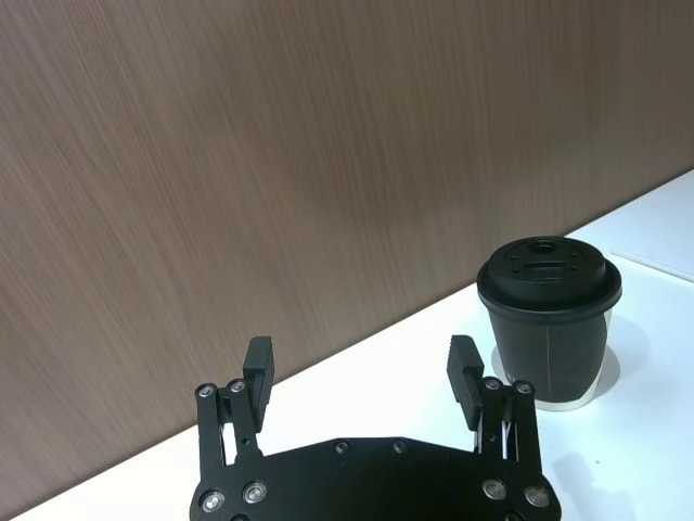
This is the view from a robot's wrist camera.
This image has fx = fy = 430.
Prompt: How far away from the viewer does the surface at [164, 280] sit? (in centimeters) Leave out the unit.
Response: 34.4

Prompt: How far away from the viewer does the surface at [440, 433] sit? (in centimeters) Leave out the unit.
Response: 31.9

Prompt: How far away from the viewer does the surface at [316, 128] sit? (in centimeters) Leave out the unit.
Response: 36.1

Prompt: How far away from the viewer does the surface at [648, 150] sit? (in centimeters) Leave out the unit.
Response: 55.9

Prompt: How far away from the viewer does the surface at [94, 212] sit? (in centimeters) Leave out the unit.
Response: 30.8

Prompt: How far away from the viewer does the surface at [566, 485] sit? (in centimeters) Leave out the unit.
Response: 25.6

